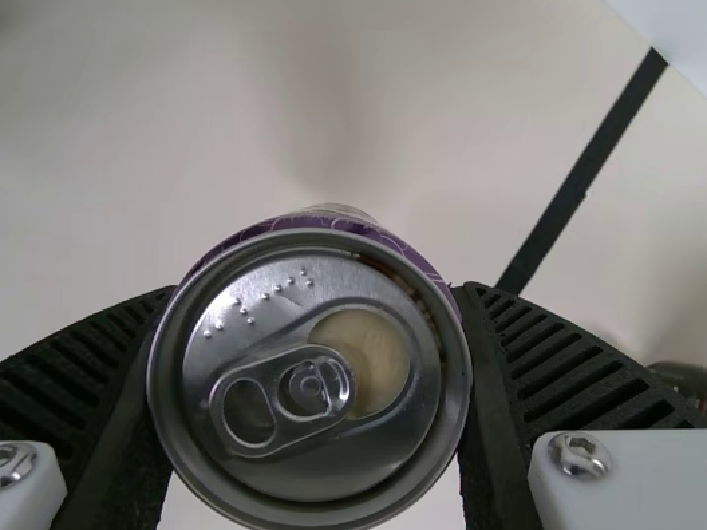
(1) How far off is point x=135, y=341 from whoever took this picture, in inches? Digits only.
Solution: 3.8
(2) How far off is the purple can at x=311, y=380 from whoever took this picture, in inches? Digits only.
Solution: 3.5
(3) How far off is point x=198, y=459 from whoever took this picture, in inches? Digits only.
Solution: 3.6
(4) How far off is point x=684, y=238 from whoever took this picture, in inches? Digits only.
Solution: 14.7
(5) How far off is point x=248, y=38 from whoever took this picture, in inches? Digits only.
Solution: 12.4
(6) How far off is point x=261, y=19 from whoever took this picture, in inches? Digits only.
Solution: 12.4
(7) Point x=648, y=123 — depth, in inches? Digits only.
Solution: 14.4
